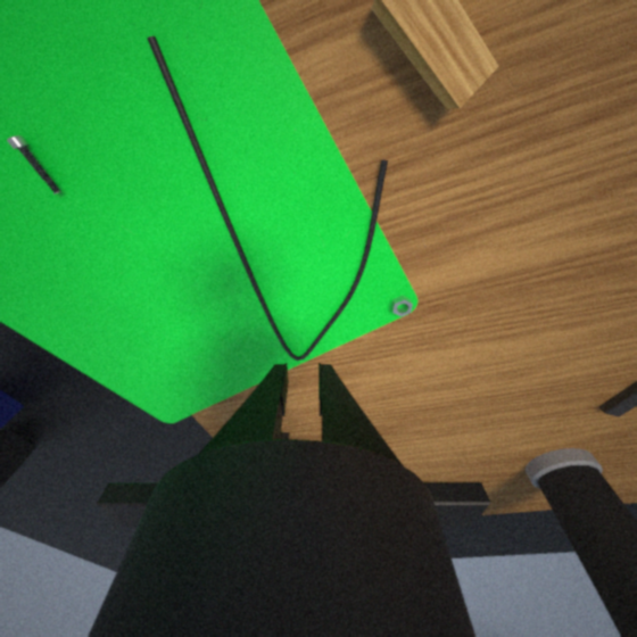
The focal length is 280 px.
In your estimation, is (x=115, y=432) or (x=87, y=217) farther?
(x=115, y=432)

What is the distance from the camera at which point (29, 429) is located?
1953mm

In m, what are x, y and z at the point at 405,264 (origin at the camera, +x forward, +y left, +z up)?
(0.240, -0.074, 0.046)

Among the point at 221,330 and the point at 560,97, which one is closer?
the point at 560,97

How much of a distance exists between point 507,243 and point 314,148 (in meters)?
0.169

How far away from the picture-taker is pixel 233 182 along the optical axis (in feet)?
0.674

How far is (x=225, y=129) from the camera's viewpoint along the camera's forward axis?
0.611 ft

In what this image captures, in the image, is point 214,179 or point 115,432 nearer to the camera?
point 214,179

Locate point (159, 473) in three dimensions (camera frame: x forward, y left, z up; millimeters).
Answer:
(2287, 1294, -1266)

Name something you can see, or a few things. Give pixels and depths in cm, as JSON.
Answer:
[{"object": "block", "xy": [439, 46], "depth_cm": 14.4}, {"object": "bolt", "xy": [32, 160], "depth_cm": 19.5}, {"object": "nut", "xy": [403, 309], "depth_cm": 26.2}]

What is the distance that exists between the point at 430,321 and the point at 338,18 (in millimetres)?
229

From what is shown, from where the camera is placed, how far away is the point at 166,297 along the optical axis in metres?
0.266

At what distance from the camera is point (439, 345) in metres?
0.292

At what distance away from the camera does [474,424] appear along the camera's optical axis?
37.2 centimetres

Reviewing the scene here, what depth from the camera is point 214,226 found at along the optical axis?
225mm

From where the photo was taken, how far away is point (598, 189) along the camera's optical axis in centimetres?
20.2

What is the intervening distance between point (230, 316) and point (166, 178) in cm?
12.7

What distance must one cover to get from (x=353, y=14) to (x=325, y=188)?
0.089m
